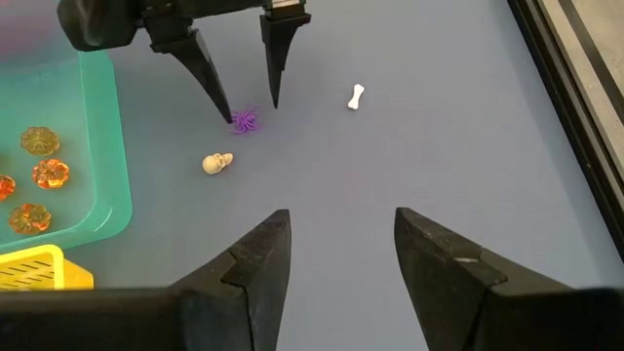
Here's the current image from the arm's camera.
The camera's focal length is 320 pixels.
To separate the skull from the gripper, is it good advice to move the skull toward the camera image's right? No.
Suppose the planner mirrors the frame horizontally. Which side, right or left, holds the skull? Right.
